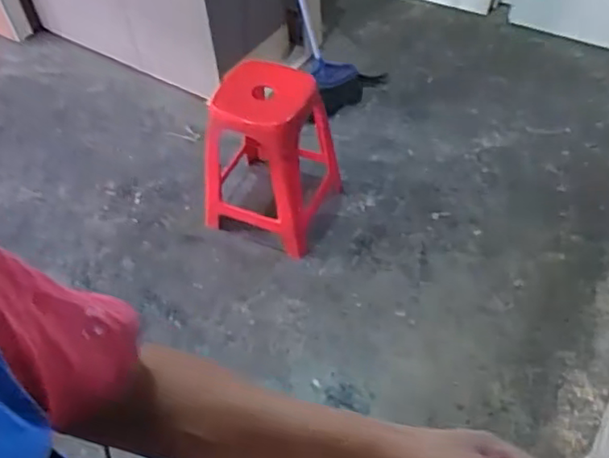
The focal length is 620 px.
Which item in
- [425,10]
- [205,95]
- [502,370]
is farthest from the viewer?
[425,10]

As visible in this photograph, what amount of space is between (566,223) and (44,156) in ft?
5.65

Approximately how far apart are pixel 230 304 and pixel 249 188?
455mm

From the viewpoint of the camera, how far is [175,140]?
7.153 ft

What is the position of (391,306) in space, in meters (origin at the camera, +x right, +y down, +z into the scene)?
(0.241, 0.217, 1.732)

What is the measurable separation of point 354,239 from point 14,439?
1603mm

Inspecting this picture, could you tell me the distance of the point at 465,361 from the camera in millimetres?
1616

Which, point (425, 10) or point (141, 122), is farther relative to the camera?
point (425, 10)

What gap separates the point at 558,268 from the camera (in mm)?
1756

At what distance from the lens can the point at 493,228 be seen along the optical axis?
72.95 inches

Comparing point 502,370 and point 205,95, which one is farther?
point 205,95

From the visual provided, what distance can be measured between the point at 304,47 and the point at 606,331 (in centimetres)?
142.0

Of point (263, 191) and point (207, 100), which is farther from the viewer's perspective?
point (207, 100)

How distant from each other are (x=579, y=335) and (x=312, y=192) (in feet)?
2.86

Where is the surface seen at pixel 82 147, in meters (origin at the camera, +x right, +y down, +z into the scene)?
(-0.764, -0.281, 2.138)

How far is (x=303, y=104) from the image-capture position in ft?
5.33

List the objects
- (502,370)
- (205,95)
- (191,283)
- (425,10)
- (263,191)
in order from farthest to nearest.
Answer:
(425,10) → (205,95) → (263,191) → (191,283) → (502,370)

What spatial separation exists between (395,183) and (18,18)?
1.58 meters

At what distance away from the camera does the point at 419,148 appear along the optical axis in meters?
2.08

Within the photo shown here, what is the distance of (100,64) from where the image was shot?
2357mm

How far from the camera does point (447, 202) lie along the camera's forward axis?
1.93 meters

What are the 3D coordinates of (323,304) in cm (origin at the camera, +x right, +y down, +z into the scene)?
(5.3, 21.2, 174.9)

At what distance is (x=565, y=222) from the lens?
73.01 inches
